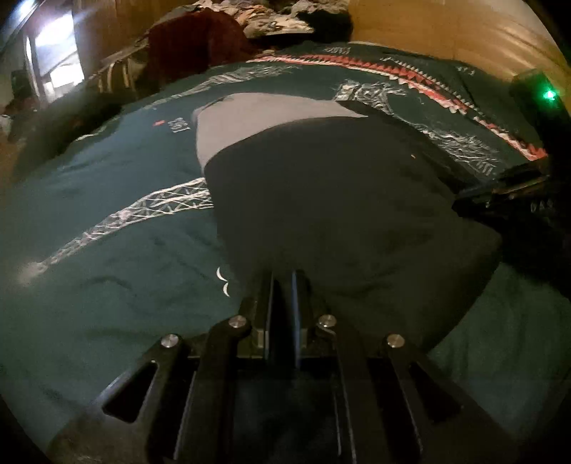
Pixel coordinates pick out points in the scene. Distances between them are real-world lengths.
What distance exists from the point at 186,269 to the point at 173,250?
2.2 centimetres

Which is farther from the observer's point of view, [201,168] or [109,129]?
[109,129]

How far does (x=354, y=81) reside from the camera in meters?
0.406

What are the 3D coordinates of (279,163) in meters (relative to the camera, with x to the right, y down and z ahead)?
(-0.002, -0.056, 0.185)

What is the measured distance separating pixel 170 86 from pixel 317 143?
2.919ft

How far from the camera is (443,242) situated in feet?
0.421

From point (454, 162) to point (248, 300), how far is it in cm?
24.3

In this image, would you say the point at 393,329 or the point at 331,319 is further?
the point at 393,329

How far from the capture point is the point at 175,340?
0.218 ft

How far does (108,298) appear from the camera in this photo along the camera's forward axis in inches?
4.77

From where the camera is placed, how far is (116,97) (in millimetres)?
550

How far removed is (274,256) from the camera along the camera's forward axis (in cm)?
13.7

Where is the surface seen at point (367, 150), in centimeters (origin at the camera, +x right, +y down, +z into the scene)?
(8.1, -7.4, 19.0)

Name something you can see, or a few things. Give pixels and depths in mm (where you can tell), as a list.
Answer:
- large dark garment (342,213): 149 mm
- green light (550,95)
- teal bedspread (106,285): 128 mm
- wooden wall (445,28)

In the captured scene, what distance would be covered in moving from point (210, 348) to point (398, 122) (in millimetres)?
302

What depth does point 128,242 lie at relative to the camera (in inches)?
6.16

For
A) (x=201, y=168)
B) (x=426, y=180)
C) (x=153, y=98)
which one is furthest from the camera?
(x=153, y=98)

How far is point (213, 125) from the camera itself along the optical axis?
0.792 feet
